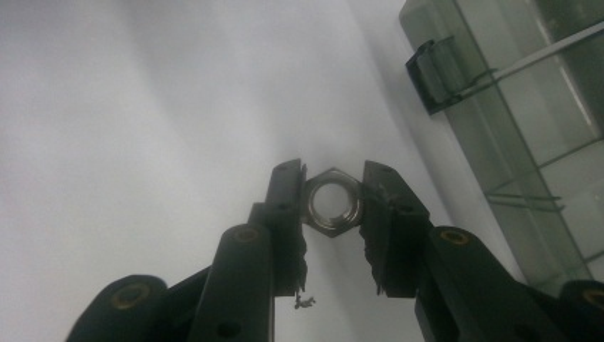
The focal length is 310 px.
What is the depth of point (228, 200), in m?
0.144
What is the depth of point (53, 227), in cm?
14.3
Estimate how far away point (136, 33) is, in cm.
14.6
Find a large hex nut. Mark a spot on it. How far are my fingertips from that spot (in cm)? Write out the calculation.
Where the fingertips would meet: pixel (325, 188), depth ≈ 11.2 cm
Large hex nut: pixel (332, 225), depth ≈ 8.9 cm
Forward = object depth - fingertip depth = 8.9 - 11.2 = -2.3 cm
Right of the fingertips ≈ 0.0 cm
Down from the fingertips ≈ 0.9 cm
Distance = sqrt(forward^2 + right^2 + down^2) = sqrt((-2.3)^2 + 0.0^2 + 0.9^2) = 2.5 cm
